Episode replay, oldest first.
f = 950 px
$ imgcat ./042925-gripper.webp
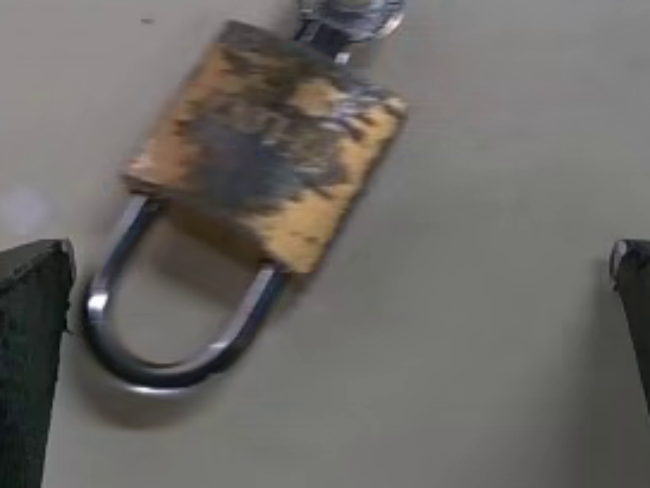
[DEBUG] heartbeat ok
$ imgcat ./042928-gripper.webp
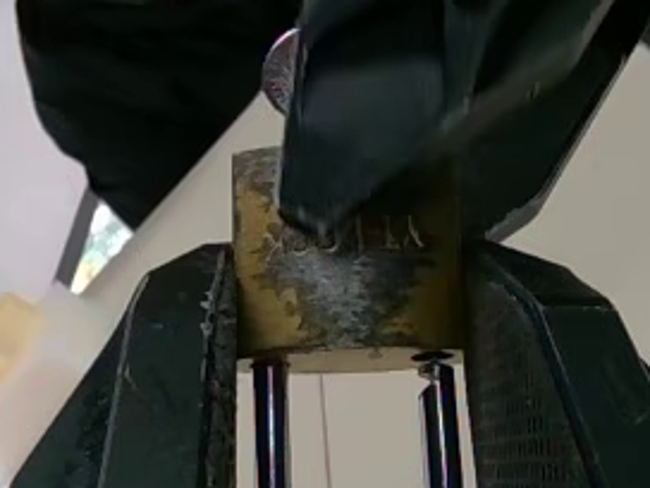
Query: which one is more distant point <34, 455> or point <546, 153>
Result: point <546, 153>
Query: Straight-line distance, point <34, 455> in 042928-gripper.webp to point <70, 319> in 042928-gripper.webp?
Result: 0.631 meters
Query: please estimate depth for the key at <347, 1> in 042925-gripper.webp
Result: 0.114 meters
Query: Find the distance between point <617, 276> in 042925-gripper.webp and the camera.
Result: 0.109 meters
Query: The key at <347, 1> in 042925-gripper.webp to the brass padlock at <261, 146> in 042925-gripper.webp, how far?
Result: 0.024 meters
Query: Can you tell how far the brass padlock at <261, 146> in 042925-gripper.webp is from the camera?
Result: 0.103 meters
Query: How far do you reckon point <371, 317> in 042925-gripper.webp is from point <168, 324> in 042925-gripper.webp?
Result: 0.023 meters
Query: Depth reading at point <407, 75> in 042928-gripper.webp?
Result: 0.085 meters
